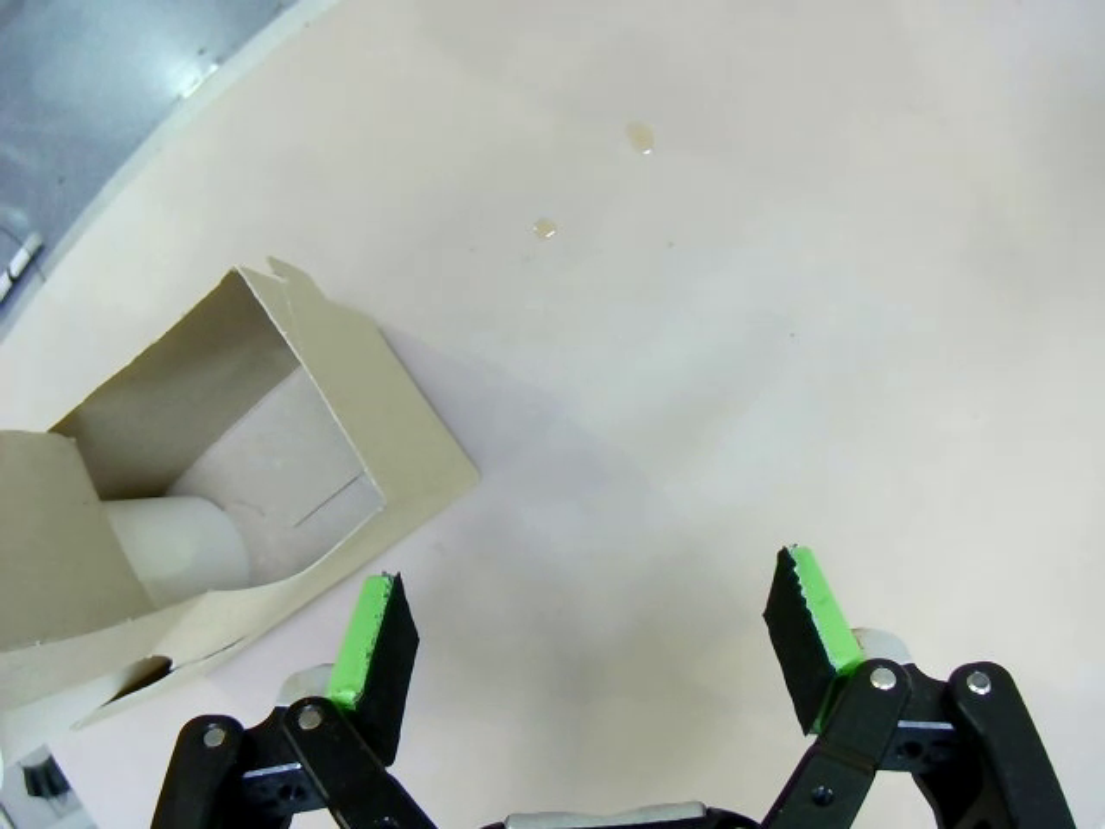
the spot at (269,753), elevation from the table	16 centimeters
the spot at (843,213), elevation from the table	0 centimeters
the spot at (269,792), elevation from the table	16 centimeters
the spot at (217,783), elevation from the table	17 centimeters
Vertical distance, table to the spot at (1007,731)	16 centimeters
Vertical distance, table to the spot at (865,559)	0 centimeters
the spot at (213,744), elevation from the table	17 centimeters
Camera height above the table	24 centimeters
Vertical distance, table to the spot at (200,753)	17 centimeters
